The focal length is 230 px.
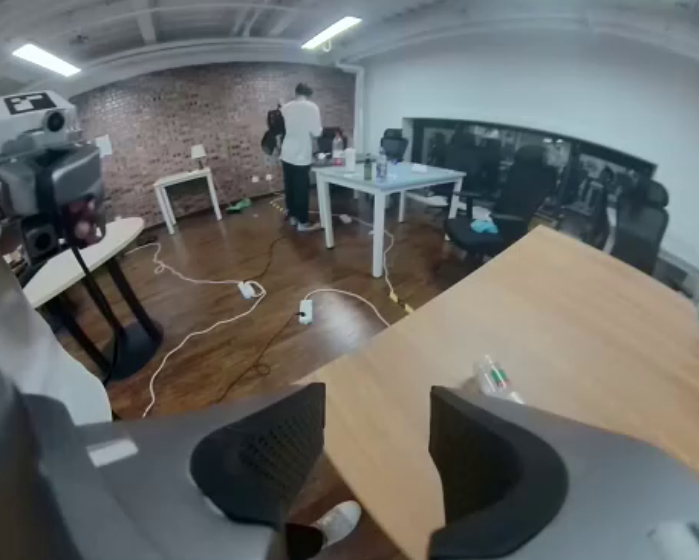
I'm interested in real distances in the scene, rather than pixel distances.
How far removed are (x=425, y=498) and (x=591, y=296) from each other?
0.65 meters

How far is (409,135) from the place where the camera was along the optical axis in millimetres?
3033

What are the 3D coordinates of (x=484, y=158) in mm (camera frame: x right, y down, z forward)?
(1576, -1489, 2307)

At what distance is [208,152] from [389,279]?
307.3 cm

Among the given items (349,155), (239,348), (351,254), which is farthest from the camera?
(351,254)

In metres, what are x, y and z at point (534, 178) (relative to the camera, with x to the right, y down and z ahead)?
(1.145, -0.660, 1.115)

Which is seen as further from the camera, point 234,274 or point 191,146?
point 191,146

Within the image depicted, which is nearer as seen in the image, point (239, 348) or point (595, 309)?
point (595, 309)

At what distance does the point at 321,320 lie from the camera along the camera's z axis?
4.257 feet

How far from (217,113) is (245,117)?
0.39 meters

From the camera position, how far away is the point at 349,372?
34.0cm

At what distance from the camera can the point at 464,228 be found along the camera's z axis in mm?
1380

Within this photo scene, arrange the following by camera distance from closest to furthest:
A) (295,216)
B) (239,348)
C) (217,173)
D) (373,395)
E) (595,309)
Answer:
(373,395), (595,309), (239,348), (295,216), (217,173)

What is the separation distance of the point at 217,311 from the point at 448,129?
3.23m

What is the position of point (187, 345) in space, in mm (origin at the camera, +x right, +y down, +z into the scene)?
(-919, 355, 1166)

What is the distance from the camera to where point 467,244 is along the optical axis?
127.9 centimetres

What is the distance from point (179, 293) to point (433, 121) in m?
3.46

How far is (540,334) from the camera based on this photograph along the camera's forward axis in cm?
35.7

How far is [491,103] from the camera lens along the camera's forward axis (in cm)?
191.2

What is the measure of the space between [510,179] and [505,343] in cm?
144.7

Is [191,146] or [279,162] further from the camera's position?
[279,162]

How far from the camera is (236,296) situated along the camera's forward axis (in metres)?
1.50

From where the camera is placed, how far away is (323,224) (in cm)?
228.4
